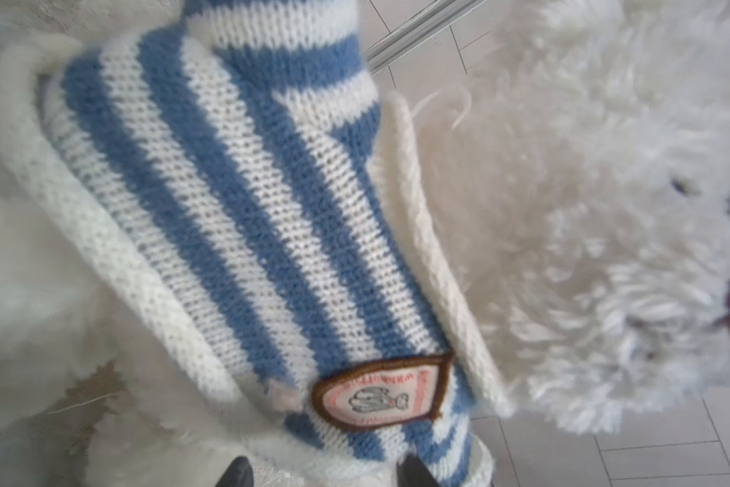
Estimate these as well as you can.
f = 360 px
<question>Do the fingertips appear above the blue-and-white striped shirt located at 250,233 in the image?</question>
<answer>No</answer>
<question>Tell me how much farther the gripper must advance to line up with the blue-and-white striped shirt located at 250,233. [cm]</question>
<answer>1.2</answer>
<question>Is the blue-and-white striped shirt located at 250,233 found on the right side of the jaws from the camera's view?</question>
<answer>No</answer>
